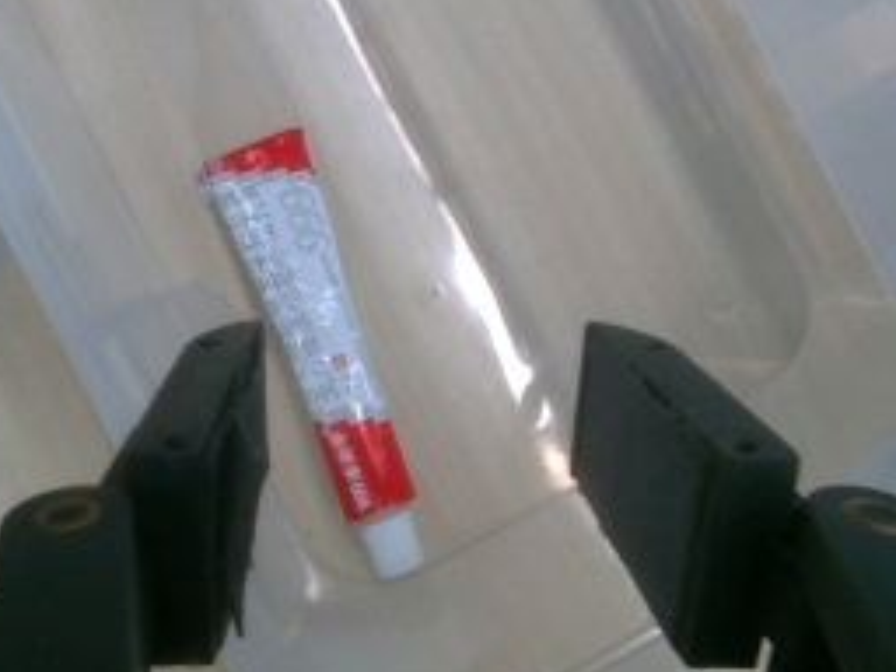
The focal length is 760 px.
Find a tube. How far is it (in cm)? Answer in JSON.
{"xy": [257, 180], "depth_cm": 21.9}
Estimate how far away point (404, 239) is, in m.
0.230
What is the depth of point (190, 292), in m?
0.226
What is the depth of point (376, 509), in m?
0.210
